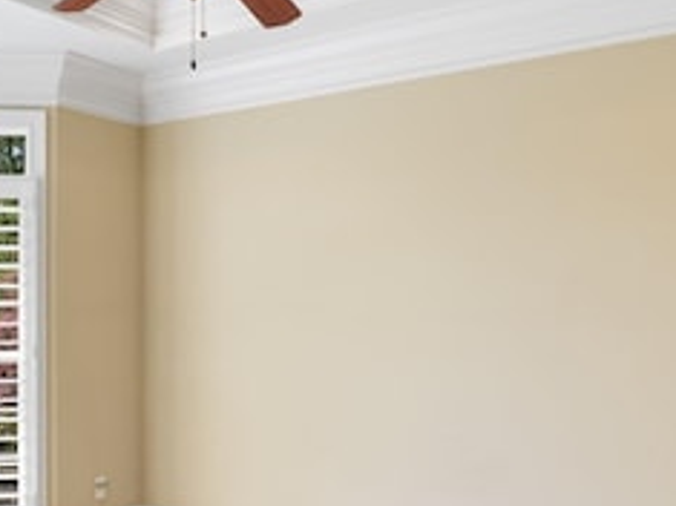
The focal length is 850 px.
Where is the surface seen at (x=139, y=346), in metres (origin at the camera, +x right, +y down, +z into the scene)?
(-1.23, 0.58, 5.07)

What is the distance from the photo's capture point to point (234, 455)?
4781 mm

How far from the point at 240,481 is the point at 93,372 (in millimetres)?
1047

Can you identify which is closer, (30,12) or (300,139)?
(30,12)

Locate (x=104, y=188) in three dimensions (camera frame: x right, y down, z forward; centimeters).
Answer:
(-138, -38, 484)

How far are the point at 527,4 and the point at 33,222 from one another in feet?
8.54

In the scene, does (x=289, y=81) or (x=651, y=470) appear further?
(x=289, y=81)

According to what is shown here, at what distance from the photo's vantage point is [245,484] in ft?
15.5

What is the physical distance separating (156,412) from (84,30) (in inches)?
90.9

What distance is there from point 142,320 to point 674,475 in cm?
288

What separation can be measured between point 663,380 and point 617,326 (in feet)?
0.91

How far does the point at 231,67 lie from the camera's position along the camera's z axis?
4740 mm

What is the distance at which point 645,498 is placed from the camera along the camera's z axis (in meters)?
3.84

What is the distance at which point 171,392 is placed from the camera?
5009 millimetres

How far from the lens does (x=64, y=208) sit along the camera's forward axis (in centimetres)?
455

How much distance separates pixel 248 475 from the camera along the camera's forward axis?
473cm

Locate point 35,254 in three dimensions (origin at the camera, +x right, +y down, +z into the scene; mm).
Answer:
(-1644, 3, 4377)

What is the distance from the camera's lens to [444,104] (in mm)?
4324

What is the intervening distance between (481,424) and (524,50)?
1.71 metres

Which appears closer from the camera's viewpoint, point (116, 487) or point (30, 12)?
point (30, 12)

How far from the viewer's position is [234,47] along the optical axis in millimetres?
4468
